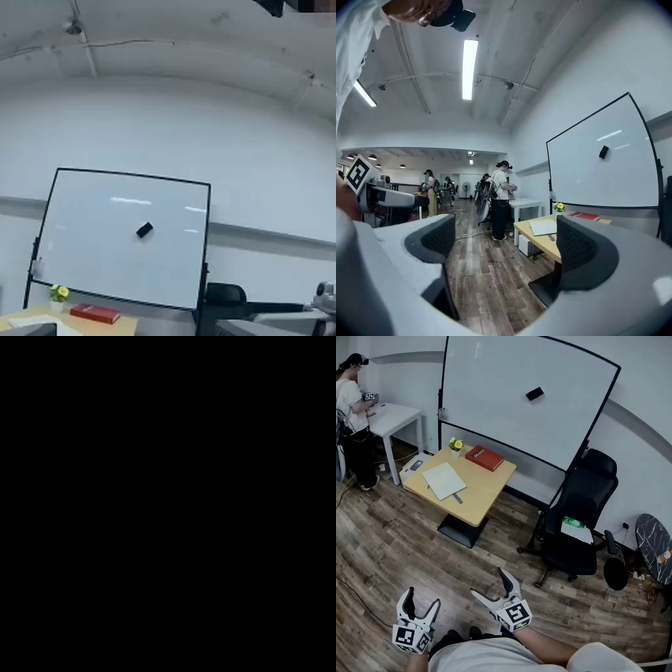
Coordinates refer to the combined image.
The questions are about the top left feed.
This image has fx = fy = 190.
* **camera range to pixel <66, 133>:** 1.85 m
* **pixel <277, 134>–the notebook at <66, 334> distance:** 2.41 m
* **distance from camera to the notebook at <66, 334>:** 0.49 m
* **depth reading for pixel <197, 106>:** 2.09 m
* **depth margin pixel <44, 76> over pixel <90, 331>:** 1.71 m
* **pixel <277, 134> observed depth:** 2.01 m
